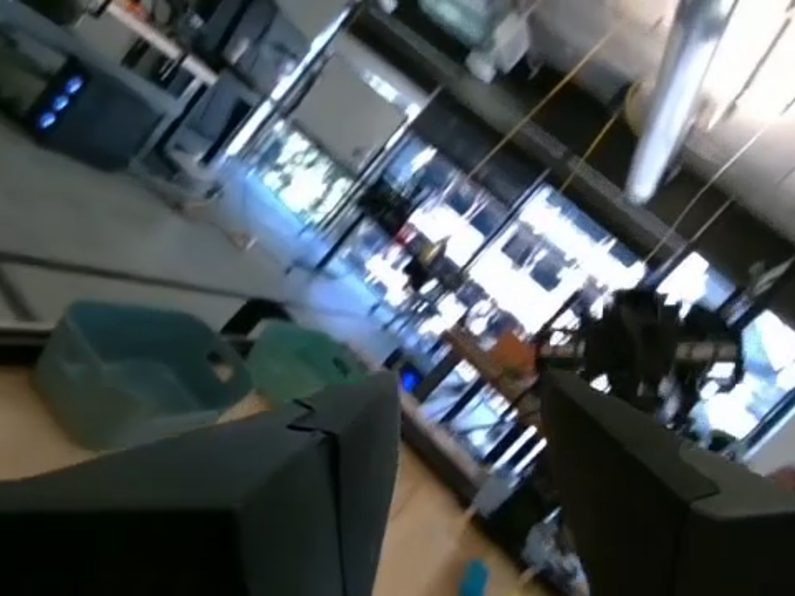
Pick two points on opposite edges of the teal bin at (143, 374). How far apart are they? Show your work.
Actual span ≈ 15.7 cm
Opposite edges: (39, 390), (225, 344)
Apparent span = sqrt((225 - 39)^2 + (390 - 344)^2) = 192 px
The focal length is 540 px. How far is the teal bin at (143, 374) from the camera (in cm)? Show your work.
Distance = focal length * actual span / apparent span = 540 * 15.7 / 192 = 44.2 cm
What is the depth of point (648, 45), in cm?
346.4
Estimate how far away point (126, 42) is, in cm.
351.4
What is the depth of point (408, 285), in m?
4.577
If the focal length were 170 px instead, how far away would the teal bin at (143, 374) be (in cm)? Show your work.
Distance = focal length * actual span / apparent span = 170 * 15.7 / 192 = 13.9 cm
